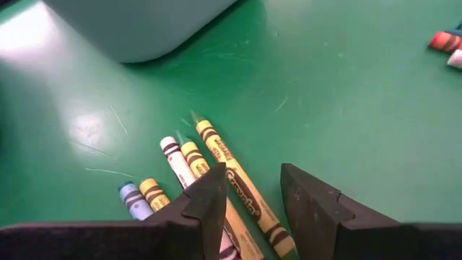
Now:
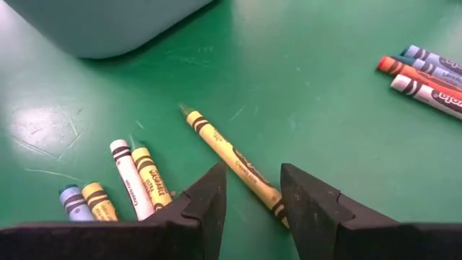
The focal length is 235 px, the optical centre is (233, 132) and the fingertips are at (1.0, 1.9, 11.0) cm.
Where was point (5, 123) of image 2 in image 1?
[65, 128]
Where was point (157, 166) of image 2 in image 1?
[205, 159]
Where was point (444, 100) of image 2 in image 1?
out of view
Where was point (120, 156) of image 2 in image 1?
[171, 152]
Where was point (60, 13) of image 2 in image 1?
[106, 20]
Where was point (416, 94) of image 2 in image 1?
out of view
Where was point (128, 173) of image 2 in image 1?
[180, 168]
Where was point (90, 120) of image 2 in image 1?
[138, 121]
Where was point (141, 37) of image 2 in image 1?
[177, 37]
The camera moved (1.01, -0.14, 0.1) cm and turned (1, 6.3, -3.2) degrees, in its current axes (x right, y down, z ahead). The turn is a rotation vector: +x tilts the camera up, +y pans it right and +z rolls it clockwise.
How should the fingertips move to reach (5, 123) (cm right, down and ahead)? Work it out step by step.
Match in image 1: (65, 128)
Lens distortion: small
Corrected for the turn = (65, 128) rotated by (-1, -6.3, 3.2) degrees = (23, 121)
Shift in x = 23 - 5 = 18 px
Pixels from centre = 23 - 233 = -210 px
Depth = (focal length × move right - pixels from centre × move ahead) / shift = (235 × 1.01 - (-210) × 0.1) / 18 = (237.35 - (-21)) / 18 = 258.35 / 18 = 14.4 cm
Right of the camera ≈ -14.2 cm
Down from the camera ≈ -0.6 cm
Offset = (right, down, depth) - fingertips = (-14.2, -0.6, 14.4) - (1.0, 1.9, 11.0) = (-15.2, -2.5, 3.4) cm
Between the fingers? no
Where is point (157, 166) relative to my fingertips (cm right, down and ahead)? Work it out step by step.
Match in image 1: (205, 159)
Lens distortion: small, but the shift is too small to rely on once the turn is undone
Estimated depth ≈ 12.2 cm
Right of the camera = (x - centre x) × depth / focal length = (157 - 233) × 12.2 / 235 = -3.9 cm
Down from the camera = (y - centre y) × depth / focal length = (166 - 132) × 12.2 / 235 = 1.8 cm
Offset = (right, down, depth) - fingertips = (-3.9, 1.8, 12.2) - (1.0, 1.9, 11.0) = (-4.9, -0.1, 1.2) cm
Between the fingers? maybe
